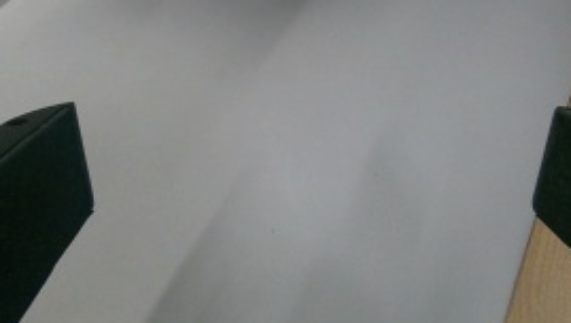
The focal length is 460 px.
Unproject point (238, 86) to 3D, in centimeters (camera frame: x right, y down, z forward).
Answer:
(-1.7, -2.8, 17.0)

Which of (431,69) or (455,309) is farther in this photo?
(431,69)

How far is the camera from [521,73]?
17.8 centimetres

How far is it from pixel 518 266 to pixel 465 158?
0.125 ft

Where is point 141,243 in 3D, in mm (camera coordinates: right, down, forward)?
(-43, 24, 139)

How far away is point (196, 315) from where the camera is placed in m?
0.129

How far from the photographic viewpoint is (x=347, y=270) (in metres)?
0.137

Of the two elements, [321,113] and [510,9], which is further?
[510,9]

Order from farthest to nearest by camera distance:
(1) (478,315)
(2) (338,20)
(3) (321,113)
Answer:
(2) (338,20)
(3) (321,113)
(1) (478,315)

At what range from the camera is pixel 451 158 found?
0.157 meters

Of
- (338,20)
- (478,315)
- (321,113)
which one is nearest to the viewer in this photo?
(478,315)

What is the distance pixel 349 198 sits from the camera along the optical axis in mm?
148

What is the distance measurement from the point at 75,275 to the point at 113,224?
0.057 feet

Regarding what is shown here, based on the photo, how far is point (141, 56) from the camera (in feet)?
0.579

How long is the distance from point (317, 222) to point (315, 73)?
6.1 centimetres

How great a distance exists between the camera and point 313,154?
0.156 m

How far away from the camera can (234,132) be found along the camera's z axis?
0.160 meters

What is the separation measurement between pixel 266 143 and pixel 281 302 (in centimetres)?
5.3

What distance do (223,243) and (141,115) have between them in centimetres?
5.7

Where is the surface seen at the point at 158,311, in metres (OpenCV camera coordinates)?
(-0.035, 0.041, 0.129)

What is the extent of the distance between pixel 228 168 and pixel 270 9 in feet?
0.255

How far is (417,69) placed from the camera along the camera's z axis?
17.7cm

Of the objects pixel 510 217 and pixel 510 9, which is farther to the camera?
pixel 510 9
